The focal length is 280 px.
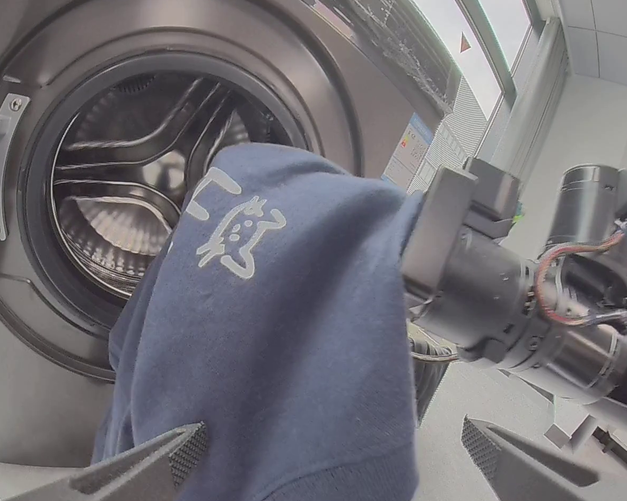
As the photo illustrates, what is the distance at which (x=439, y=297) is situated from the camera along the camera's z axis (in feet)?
0.350

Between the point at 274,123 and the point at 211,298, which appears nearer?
the point at 211,298

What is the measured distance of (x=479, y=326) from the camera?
102mm

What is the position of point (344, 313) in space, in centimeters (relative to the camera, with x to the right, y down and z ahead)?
(1.0, 2.0, 8.7)

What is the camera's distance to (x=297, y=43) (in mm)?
254

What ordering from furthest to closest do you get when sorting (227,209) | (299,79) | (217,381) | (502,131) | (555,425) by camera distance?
(502,131) > (555,425) > (299,79) > (227,209) > (217,381)

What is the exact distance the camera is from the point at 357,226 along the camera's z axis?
0.099 m

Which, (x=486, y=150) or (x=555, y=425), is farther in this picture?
(x=486, y=150)

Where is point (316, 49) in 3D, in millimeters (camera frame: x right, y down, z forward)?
(1, -216, 263)

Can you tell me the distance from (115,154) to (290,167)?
0.477 m

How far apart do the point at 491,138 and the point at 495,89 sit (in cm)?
38.2

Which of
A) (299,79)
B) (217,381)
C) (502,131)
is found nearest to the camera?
(217,381)

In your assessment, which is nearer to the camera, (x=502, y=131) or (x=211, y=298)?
(x=211, y=298)

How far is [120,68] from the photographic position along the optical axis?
0.612 ft

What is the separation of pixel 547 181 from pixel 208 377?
2.731m

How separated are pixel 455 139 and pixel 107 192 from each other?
192.2 cm

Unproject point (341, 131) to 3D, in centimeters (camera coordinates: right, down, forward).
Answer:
(3.3, -14.6, 32.5)

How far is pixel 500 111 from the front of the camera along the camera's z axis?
5.711 feet

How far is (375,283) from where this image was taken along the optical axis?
0.275 ft

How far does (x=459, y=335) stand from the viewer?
109 mm

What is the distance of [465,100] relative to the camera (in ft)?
5.150

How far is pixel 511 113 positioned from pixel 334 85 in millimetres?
2139
